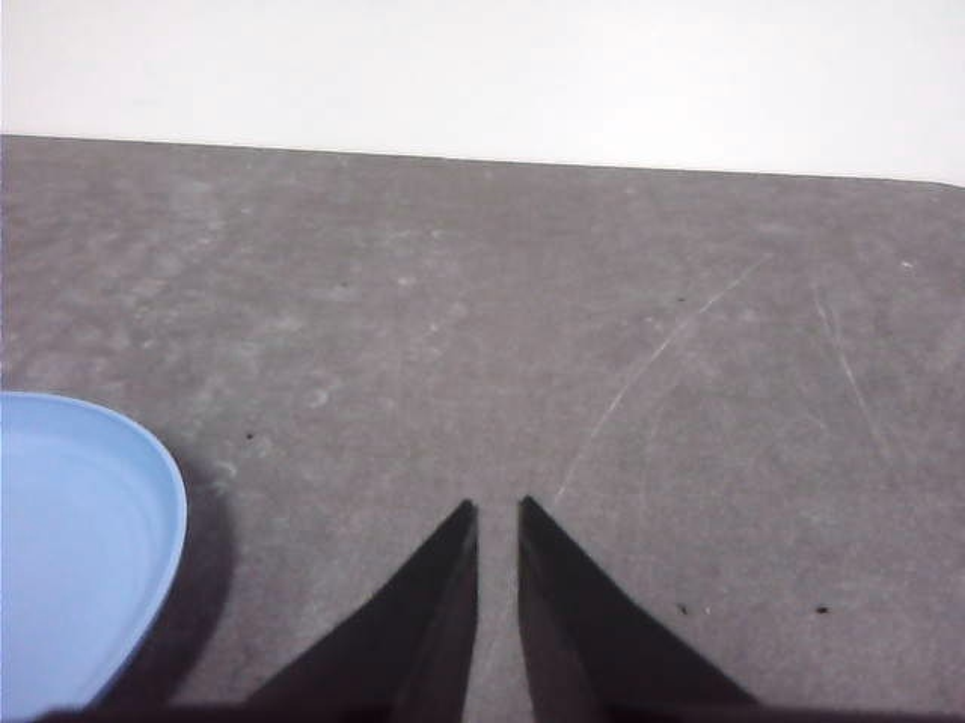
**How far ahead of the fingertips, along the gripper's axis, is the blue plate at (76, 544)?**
Approximately 4.6 in.

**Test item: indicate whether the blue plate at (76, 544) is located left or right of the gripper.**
Left.

